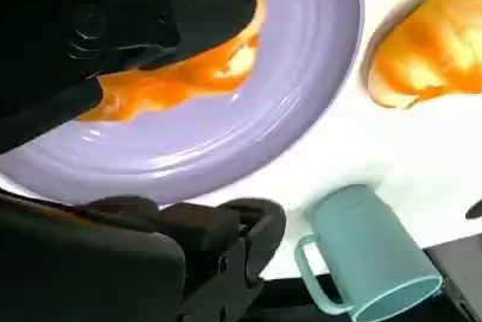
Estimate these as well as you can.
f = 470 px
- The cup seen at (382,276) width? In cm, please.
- It measures about 9.3 cm.
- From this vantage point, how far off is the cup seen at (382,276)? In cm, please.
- The cup seen at (382,276) sits about 34.6 cm away.
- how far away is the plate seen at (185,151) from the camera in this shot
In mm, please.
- 285 mm, roughly.
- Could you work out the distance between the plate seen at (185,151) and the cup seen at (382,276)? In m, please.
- Looks like 0.185 m.
